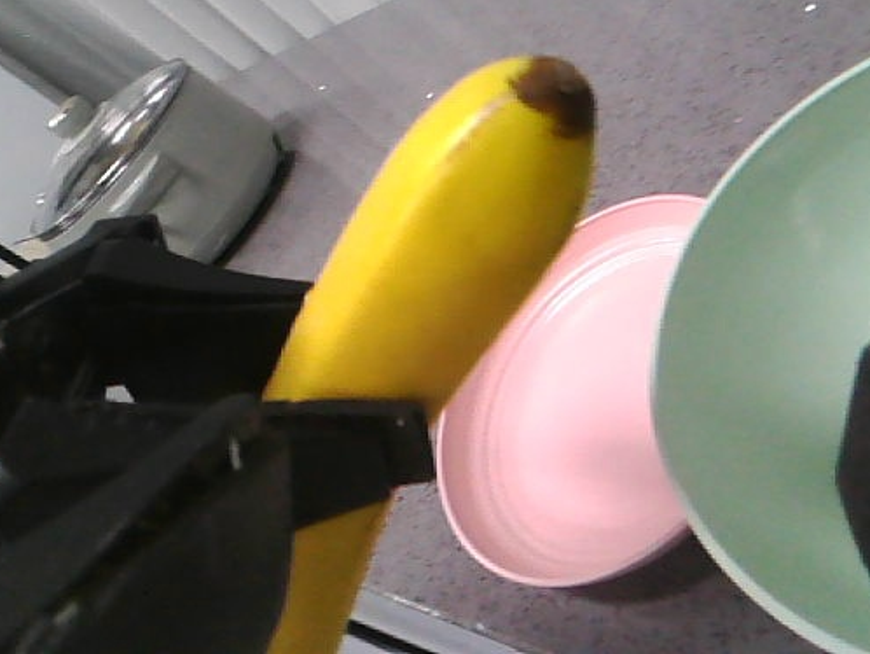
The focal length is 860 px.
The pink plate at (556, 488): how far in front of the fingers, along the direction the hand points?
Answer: 0.235 m more.
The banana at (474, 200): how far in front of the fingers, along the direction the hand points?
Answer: 0.047 m more.
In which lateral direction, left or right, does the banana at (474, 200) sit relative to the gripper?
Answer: Left, judging by the image.
